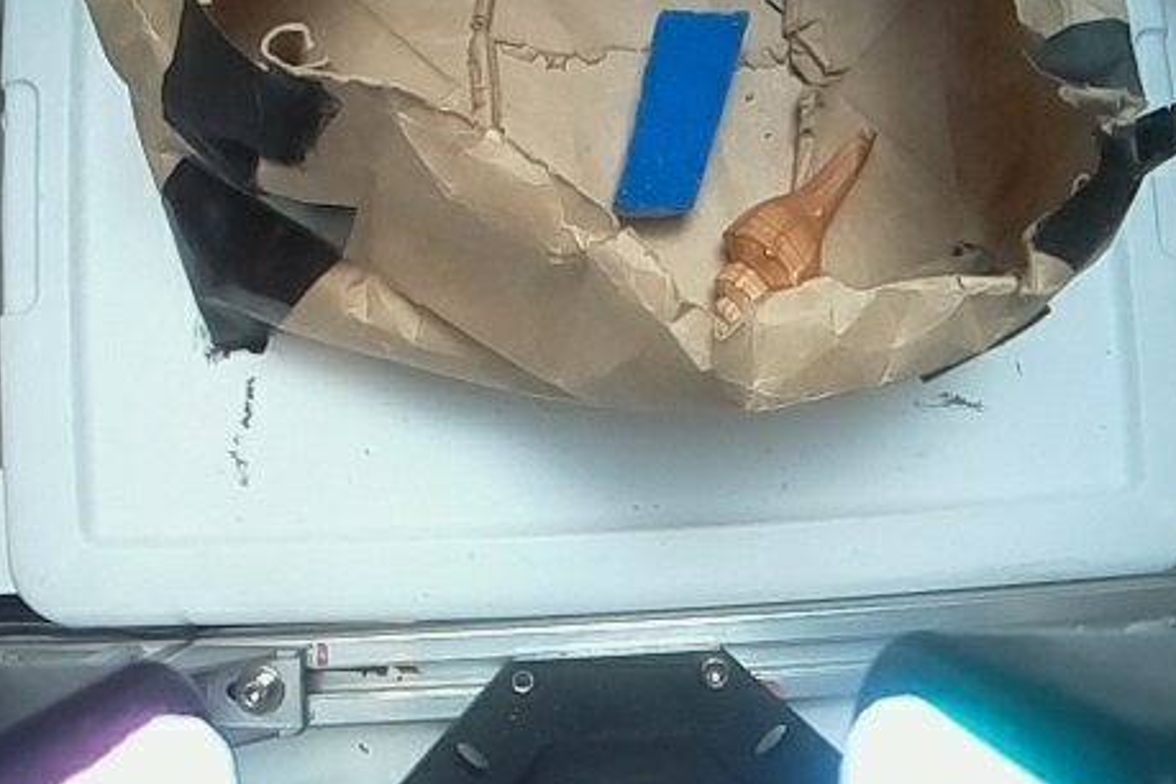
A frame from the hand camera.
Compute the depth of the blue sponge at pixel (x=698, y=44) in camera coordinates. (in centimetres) approx. 27.6 centimetres
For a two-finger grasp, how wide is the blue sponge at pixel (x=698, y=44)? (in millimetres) approx. 26 millimetres
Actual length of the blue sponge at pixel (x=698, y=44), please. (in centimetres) approx. 7.0 centimetres
